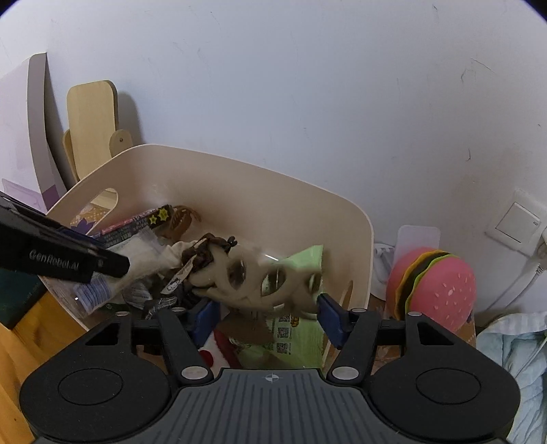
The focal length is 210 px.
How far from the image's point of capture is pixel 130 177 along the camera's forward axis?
0.663 ft

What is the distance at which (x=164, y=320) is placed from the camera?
0.251ft

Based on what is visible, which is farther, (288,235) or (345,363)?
(288,235)

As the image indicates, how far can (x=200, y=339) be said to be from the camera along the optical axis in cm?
8.3

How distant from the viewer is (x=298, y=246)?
0.708ft

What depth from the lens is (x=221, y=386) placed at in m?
0.046

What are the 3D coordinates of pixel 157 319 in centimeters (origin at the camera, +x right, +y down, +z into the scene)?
(-5.2, 4.1, 7.9)

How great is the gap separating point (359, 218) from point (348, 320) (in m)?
0.102

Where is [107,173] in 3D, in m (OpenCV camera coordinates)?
(-0.183, -0.062, 0.175)

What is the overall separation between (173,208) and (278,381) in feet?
0.761

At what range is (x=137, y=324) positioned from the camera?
0.235 ft

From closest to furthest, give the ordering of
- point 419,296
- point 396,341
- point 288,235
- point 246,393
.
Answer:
point 246,393 < point 396,341 < point 419,296 < point 288,235

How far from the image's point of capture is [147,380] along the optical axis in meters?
0.042

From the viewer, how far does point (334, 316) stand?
3.77 inches

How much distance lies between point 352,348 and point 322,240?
5.56 inches

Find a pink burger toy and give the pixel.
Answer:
(438, 287)

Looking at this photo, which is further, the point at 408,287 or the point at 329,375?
the point at 408,287

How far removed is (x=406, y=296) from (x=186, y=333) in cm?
19.5
